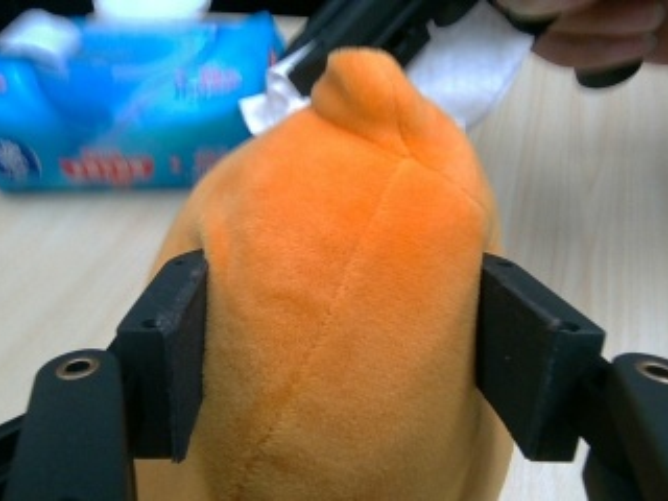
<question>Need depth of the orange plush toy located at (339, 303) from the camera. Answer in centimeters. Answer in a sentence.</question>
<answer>The orange plush toy located at (339, 303) is at a depth of 8.3cm.</answer>
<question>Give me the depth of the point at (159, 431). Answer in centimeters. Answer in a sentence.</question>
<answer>The point at (159, 431) sits 6.5cm from the camera.</answer>
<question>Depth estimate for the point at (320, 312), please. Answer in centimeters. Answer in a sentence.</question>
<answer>The point at (320, 312) lies at roughly 8.2cm from the camera.</answer>
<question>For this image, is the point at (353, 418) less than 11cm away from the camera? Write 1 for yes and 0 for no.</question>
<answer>1</answer>
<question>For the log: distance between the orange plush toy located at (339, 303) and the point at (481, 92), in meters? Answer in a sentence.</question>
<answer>Measured in 3D, the distance from the orange plush toy located at (339, 303) to the point at (481, 92) is 0.088m.</answer>
